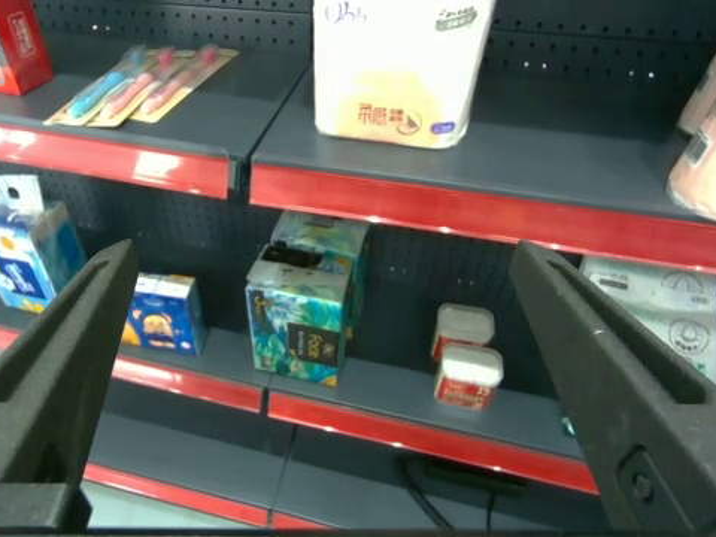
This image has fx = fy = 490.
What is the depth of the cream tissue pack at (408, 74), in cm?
46.0
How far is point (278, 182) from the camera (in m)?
0.481
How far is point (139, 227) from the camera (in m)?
0.916
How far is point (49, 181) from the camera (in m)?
0.907
